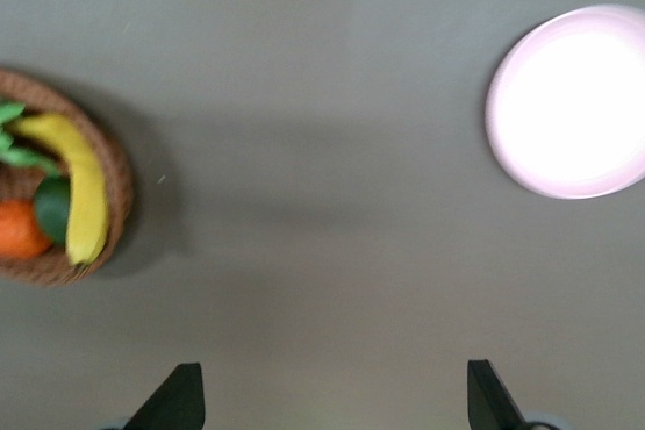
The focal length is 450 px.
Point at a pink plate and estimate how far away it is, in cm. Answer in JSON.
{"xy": [589, 100], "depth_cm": 48.3}
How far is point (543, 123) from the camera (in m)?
0.494
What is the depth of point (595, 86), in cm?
47.9
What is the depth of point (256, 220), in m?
0.565
